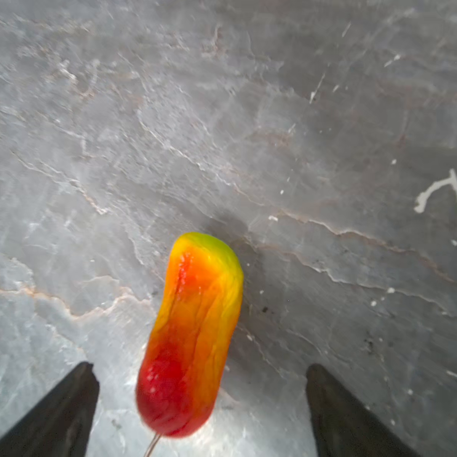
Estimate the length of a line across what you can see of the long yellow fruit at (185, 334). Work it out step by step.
True span ≈ 3.2 cm
Endpoints: (154, 326), (228, 346)
Apparent span = sqrt((228 - 154)^2 + (346 - 326)^2) = 77 px
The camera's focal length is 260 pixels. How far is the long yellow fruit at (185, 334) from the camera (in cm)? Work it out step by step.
Distance = focal length * true span / apparent span = 260 * 3.2 / 77 = 10.8 cm
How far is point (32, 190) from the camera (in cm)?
17.2
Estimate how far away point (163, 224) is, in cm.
14.8
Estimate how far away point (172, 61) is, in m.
0.163
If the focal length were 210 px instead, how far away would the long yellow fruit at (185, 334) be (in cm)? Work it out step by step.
Distance = focal length * true span / apparent span = 210 * 3.2 / 77 = 8.7 cm
